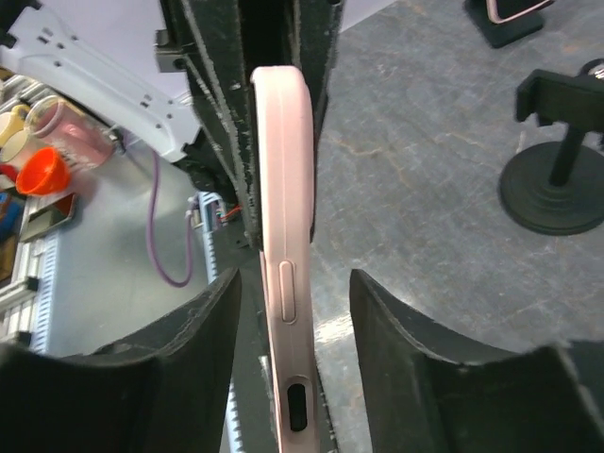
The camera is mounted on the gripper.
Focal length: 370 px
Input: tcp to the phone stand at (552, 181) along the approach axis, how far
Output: 8.1 inches.
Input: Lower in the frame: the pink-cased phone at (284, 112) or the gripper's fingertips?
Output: The gripper's fingertips.
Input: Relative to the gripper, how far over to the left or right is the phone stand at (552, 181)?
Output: Right: 10.7 inches.
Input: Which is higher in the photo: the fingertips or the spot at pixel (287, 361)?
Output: The fingertips.
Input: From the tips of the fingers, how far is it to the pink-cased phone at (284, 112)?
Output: 3.1 inches.
